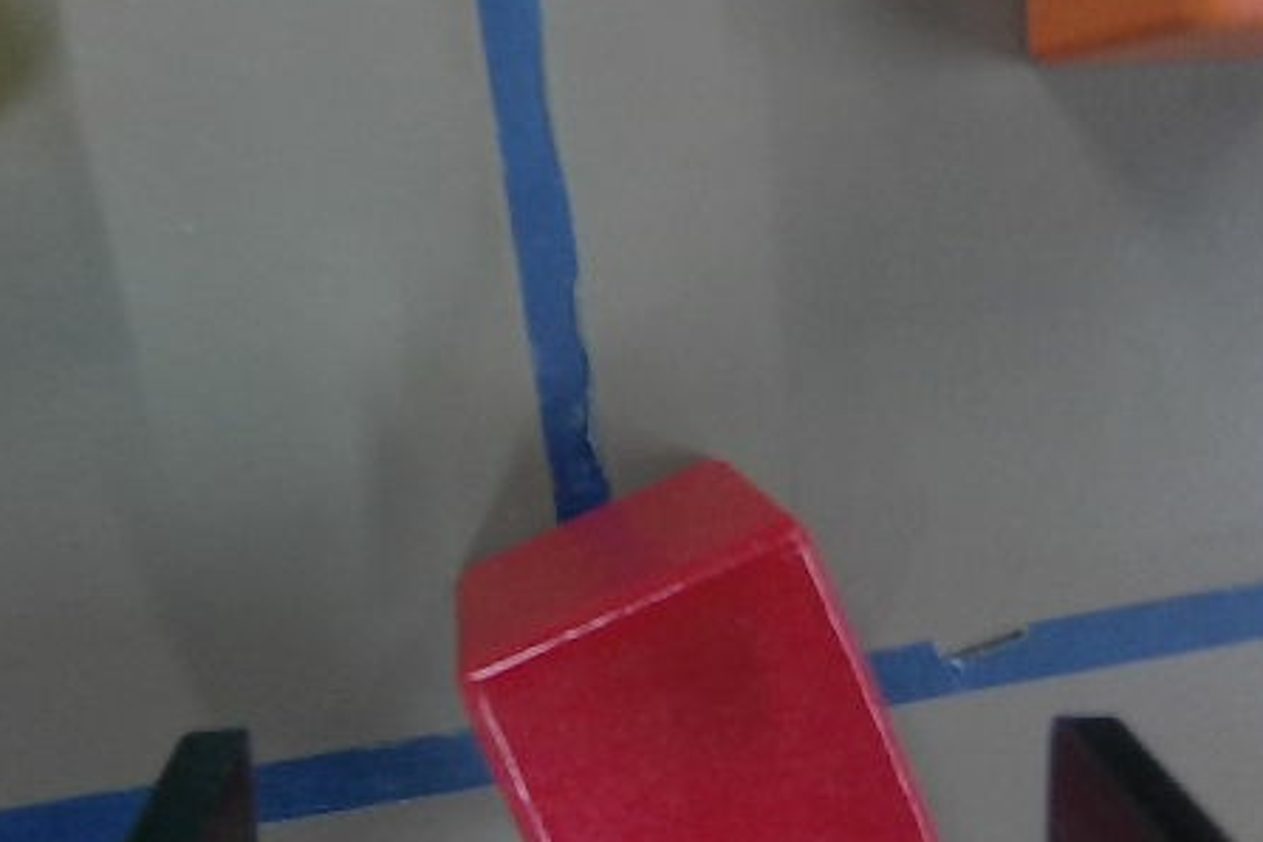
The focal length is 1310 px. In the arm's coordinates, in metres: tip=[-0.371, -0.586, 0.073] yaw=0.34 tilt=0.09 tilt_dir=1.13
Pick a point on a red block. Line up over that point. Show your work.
Red block: at (679, 716)
Spot straight below the gripper: (610, 670)
Gap right in the picture ≈ 0.010 m
Gap up in the picture ≈ -0.007 m
Picture right, in the arm's axes = (cos(yaw), sin(yaw)) = (cos(0.34), sin(0.34)) = (0.943, 0.333)
Picture up, in the arm's axes = (-sin(yaw), cos(yaw)) = (-0.333, 0.943)
Move = gap right × picture right + gap up × picture up = 0.010 × (0.943, 0.333) + (-0.007) × (-0.333, 0.943) = (0.012, -0.003) m
Target = tip + move = (-0.371, -0.586) + (0.012, -0.003) = (-0.359, -0.589) m
Distance to move = √(0.012² + (-0.003)²) = 0.012 m
Lined up before moving (within 0.02 m)? 0.012 < 0.02, so yes
